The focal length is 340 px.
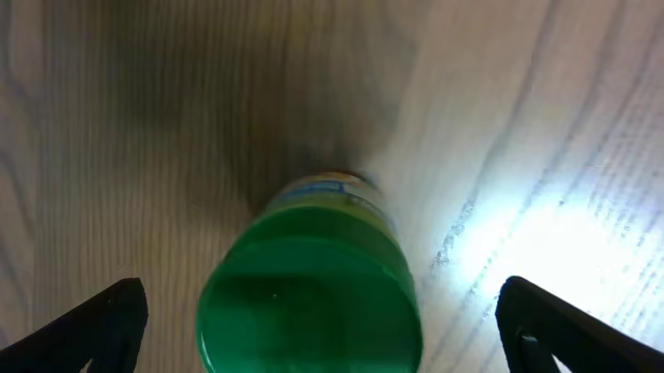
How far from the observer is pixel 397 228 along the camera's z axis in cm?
17.1

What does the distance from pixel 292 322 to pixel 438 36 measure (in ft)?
0.432

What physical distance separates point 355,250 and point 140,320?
2.45 inches

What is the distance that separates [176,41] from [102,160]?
2.96 inches

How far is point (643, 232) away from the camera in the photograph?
16.0 cm

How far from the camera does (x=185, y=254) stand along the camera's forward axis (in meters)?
0.186

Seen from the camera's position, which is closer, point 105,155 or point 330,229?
point 330,229

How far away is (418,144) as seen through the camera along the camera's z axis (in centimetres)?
16.0

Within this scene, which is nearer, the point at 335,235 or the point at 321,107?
the point at 335,235

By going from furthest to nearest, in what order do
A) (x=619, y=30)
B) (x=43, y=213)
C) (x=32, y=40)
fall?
1. (x=43, y=213)
2. (x=32, y=40)
3. (x=619, y=30)

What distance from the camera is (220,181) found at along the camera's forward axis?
17.4 centimetres

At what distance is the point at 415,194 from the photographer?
6.53 inches

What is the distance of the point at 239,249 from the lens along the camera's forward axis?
0.299 feet

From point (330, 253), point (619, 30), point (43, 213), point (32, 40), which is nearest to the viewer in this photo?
point (330, 253)

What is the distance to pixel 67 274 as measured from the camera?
0.197 m

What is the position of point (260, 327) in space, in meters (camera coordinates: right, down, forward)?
(-0.019, 0.039, 0.092)

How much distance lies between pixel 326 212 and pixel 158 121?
0.117 metres

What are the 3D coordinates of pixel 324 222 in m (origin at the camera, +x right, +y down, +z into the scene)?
(-0.001, 0.011, 0.096)

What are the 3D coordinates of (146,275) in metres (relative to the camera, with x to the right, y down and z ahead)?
(-0.104, 0.052, 0.192)

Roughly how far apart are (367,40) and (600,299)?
0.174m

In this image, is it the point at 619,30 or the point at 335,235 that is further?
the point at 619,30

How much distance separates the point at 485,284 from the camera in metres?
0.174
